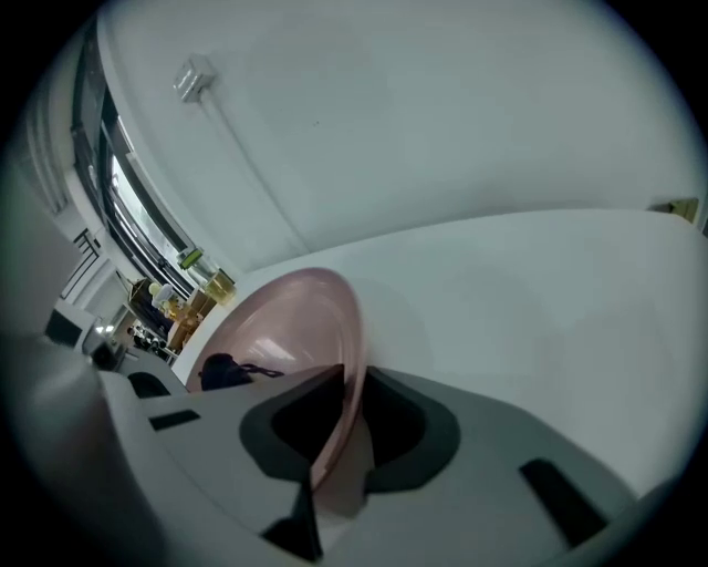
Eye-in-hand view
In terms of distance to the camera, which is greater: the point at <391, 177> or the point at <416, 225>?
Answer: The point at <416, 225>.
What's the range from the camera to the point at <258, 151>?
Answer: 259 mm.
Judging from the image, how far is the point at <289, 202> from the point at <258, 151>?
Answer: 128 mm.
How much distance separates the camera from the point at <289, 202>?
Answer: 334 mm.
